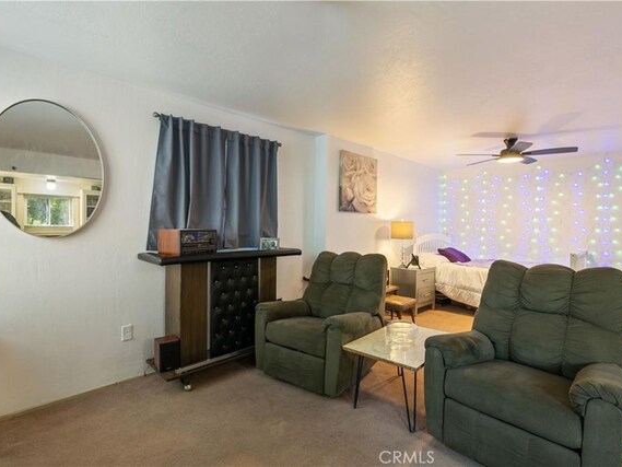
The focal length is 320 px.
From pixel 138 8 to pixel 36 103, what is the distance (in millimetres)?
1188

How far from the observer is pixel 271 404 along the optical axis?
2348 mm

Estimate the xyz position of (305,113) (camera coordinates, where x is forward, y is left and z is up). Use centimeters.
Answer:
(324, 5, 123)

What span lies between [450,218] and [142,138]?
559 cm

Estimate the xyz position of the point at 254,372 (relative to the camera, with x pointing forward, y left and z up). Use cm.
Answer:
(286, 51, -125)

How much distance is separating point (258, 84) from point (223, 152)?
2.62 feet

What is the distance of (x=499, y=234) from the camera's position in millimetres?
5686

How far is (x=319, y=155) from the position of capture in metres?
4.05

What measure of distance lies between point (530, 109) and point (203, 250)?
333 cm

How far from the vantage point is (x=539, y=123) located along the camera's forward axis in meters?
3.37

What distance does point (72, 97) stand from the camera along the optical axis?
2427 millimetres

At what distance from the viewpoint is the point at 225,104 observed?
306cm

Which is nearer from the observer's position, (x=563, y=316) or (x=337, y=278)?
(x=563, y=316)

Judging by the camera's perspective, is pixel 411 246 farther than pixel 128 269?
Yes

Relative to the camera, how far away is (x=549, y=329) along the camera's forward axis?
6.40 feet

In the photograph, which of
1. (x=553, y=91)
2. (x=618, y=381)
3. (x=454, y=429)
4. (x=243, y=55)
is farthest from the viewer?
(x=553, y=91)

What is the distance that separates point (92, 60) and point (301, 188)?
7.56ft

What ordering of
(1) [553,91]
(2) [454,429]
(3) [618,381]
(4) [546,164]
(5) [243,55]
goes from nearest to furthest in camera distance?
(3) [618,381] < (2) [454,429] < (5) [243,55] < (1) [553,91] < (4) [546,164]

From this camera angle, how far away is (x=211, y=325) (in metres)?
2.74

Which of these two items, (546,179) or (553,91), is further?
(546,179)

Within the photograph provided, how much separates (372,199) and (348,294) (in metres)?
2.08

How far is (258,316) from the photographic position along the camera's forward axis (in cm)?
282

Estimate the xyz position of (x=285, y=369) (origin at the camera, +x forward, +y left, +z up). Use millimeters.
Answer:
(2591, 202, -1106)
